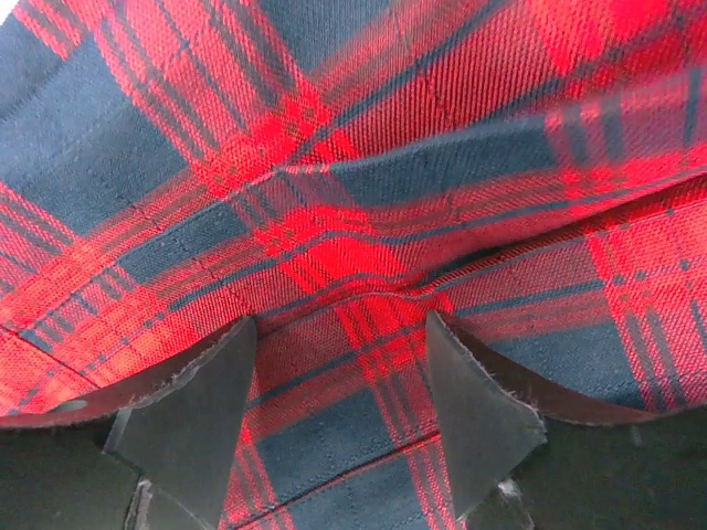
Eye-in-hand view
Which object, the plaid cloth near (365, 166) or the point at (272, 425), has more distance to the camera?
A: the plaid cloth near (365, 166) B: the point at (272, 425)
B
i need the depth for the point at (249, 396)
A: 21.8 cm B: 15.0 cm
B
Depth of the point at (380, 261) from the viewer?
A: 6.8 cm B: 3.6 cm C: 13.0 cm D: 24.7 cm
C
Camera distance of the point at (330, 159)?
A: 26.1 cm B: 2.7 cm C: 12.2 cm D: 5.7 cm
C
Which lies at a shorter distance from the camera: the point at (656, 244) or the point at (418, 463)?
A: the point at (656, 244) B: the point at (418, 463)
A
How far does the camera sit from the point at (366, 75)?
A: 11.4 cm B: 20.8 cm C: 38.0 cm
A
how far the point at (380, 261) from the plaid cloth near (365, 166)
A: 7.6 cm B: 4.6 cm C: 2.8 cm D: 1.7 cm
C
